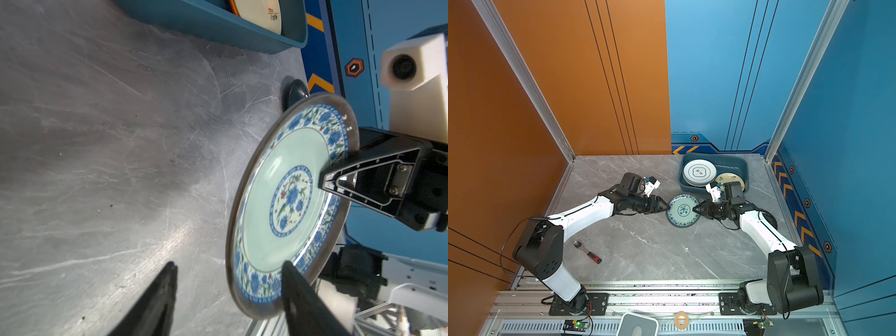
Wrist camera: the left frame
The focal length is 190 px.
Comparing the point at 264,100 with the round black plate at pixel 293,93, the object at greater depth is the round black plate at pixel 293,93.
The point at 31,135 is at a depth of 14 cm.
A straight line from the point at 320,122 to the round black plate at pixel 293,93 would be 34 cm long.
The point at 320,122 appears at a camera distance of 13 cm.
